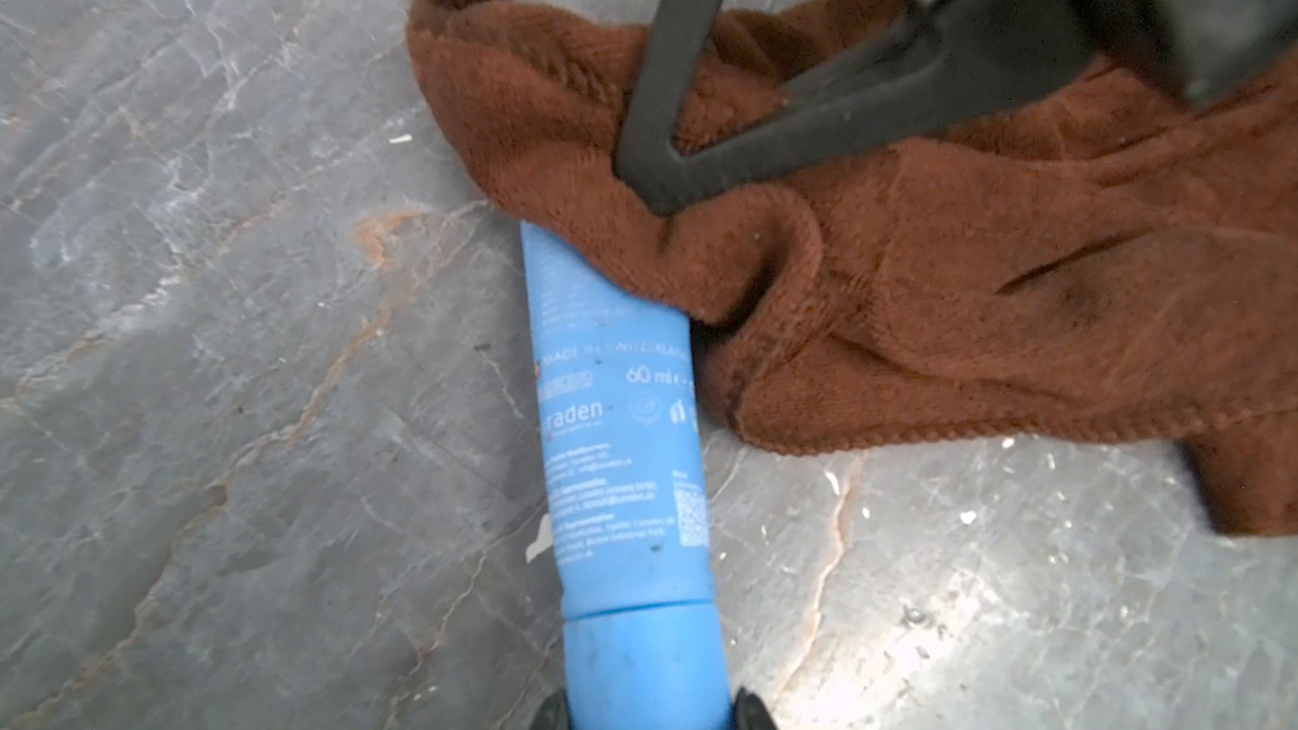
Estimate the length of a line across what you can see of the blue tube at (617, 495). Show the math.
Actual size: about 2.9 cm
Opposite edges: (550, 503), (705, 487)
Size in the image = sqrt((705 - 550)^2 + (503 - 487)^2) = 156 px
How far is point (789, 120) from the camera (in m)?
0.099
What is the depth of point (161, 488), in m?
0.122
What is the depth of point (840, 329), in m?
0.128
